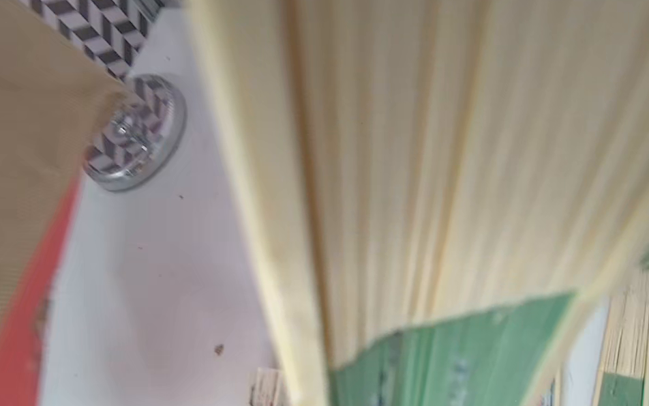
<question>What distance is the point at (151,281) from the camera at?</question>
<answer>17.5 inches.</answer>
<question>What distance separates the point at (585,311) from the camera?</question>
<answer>2.9 inches.</answer>
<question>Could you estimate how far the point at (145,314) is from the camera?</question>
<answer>16.9 inches.</answer>
